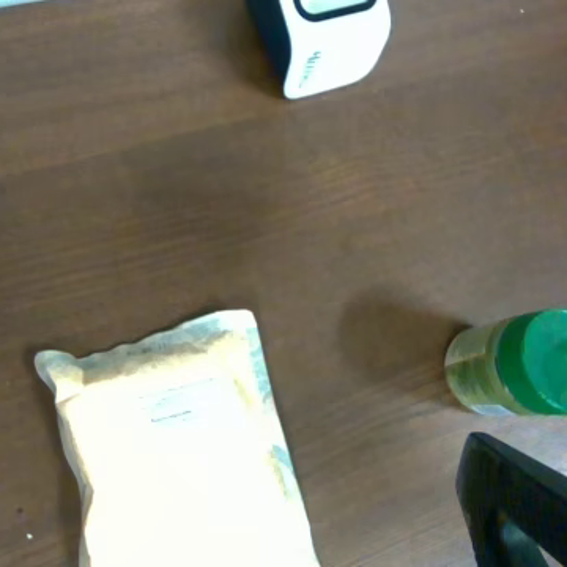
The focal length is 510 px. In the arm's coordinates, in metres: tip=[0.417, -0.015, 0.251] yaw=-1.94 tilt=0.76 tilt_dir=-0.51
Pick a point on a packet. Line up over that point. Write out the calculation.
Packet: at (170, 426)
Where the gripper would land: (156, 446)
Gap right in the picture ≈ 0.008 m
Gap up in the picture ≈ 0.012 m
Picture right, in the arm's axes = (cos(yaw), sin(yaw)) = (cos(-1.94), sin(-1.94)) = (-0.361, -0.933)
Picture up, in the arm's axes = (-sin(yaw), cos(yaw)) = (0.933, -0.361)
Move = gap right · picture right + gap up · picture up = 0.008 · (-0.361, -0.933) + 0.012 · (0.933, -0.361) = (0.008, -0.012) m
Target = tip + move = (0.417, -0.015) + (0.008, -0.012) = (0.425, -0.027) m
Distance to move = √(0.008² + (-0.012)²) = 0.014 m
Lined up already (within 0.02 m)? 0.014 < 0.02, so yes
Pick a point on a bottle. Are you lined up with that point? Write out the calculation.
Bottle: at (531, 364)
Where the gripper would land: (156, 446)
Gap right in the picture ≈ 0.221 m
Gap up in the picture ≈ 0.049 m
Picture right, in the arm's axes = (cos(yaw), sin(yaw)) = (cos(-1.94), sin(-1.94)) = (-0.361, -0.933)
Picture up, in the arm's axes = (-sin(yaw), cos(yaw)) = (0.933, -0.361)
Move = gap right · picture right + gap up · picture up = 0.221 · (-0.361, -0.933) + 0.049 · (0.933, -0.361) = (-0.034, -0.224) m
Target = tip + move = (0.417, -0.015) + (-0.034, -0.224) = (0.383, -0.239) m
Distance to move = √((-0.034)² + (-0.224)²) = 0.227 m
Lined up (within 0.02 m)? 0.227 ≥ 0.02, so no
